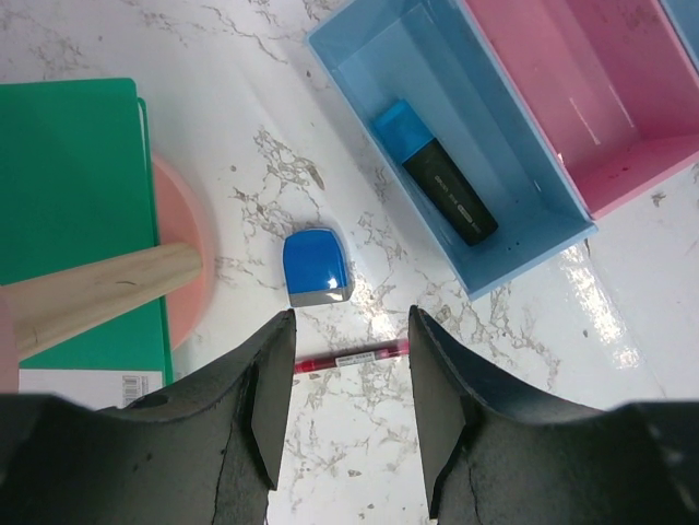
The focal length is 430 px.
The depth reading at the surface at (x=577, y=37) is 267 mm.
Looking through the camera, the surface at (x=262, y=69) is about 295 mm away.
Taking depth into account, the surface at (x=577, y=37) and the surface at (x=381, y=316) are 225 mm apart.
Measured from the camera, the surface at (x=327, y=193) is 307 mm away.
